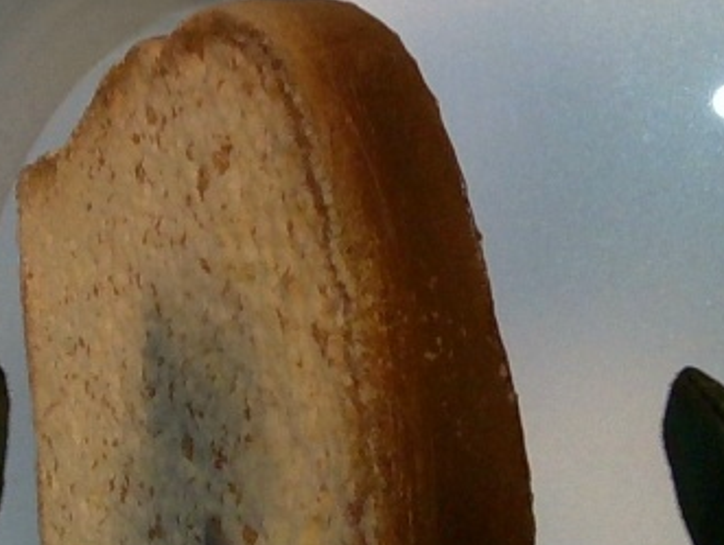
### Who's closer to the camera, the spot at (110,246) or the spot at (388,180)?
The spot at (388,180)

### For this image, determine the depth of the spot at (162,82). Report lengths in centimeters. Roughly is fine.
Roughly 12 centimeters

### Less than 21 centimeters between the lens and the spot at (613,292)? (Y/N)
N

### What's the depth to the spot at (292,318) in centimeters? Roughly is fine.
Roughly 9 centimeters

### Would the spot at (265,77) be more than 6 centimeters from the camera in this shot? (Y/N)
Y

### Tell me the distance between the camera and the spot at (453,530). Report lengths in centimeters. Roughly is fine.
Roughly 8 centimeters

